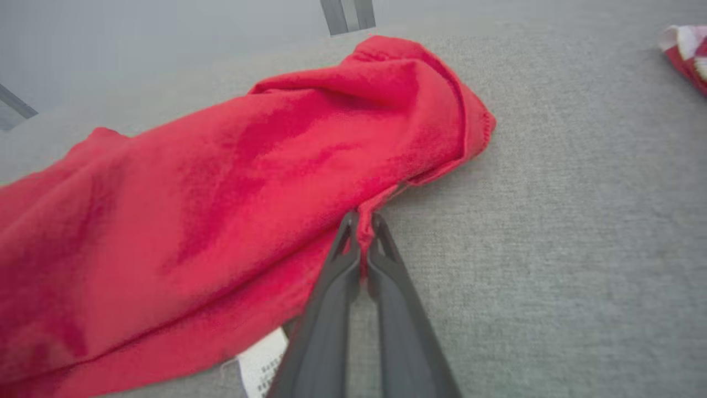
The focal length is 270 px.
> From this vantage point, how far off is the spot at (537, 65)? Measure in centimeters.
16.9 centimeters
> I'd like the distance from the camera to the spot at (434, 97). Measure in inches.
4.5 inches
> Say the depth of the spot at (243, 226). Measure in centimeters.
11.4 centimeters
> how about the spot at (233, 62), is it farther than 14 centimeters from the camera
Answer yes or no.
yes
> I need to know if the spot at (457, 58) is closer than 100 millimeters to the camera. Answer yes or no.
no
